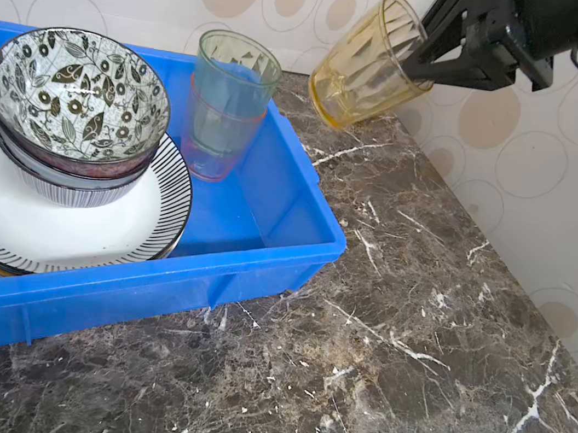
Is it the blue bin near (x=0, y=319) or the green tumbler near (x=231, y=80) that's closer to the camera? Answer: The blue bin
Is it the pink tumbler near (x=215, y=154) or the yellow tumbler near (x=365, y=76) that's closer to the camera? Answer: The yellow tumbler
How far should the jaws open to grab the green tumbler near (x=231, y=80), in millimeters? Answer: 74 mm
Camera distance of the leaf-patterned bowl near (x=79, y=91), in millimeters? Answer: 301 mm
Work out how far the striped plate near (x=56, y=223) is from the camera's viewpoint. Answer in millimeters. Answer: 302 mm
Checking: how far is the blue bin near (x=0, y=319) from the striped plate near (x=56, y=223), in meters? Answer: 0.09 m
